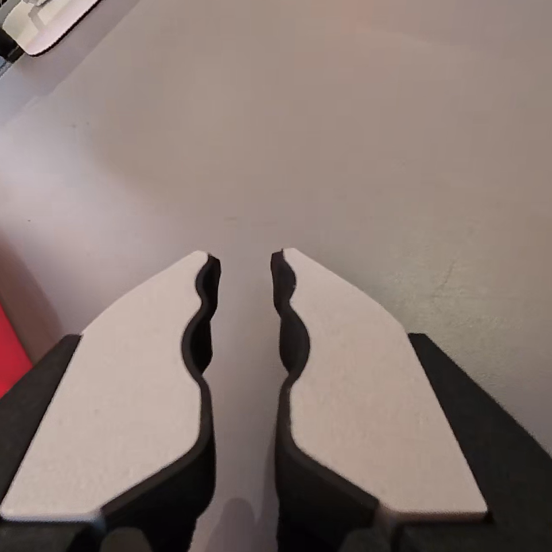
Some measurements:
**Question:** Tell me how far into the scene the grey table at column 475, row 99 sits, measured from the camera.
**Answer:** about 20.7 centimetres

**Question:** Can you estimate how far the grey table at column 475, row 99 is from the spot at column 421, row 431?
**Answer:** about 17.8 centimetres

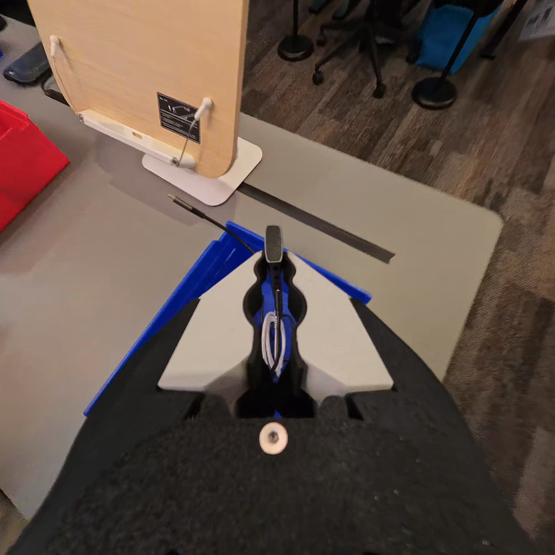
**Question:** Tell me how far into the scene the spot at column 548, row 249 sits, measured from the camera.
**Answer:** about 104.0 centimetres

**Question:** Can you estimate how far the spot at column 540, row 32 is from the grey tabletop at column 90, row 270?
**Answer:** about 228.1 centimetres

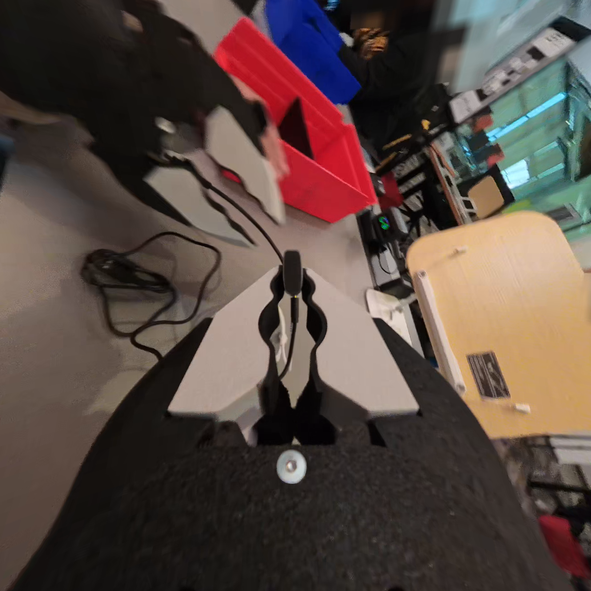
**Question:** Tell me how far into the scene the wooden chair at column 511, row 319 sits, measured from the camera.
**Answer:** about 39.6 centimetres

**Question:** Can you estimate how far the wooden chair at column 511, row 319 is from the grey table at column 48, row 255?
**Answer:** about 58.6 centimetres

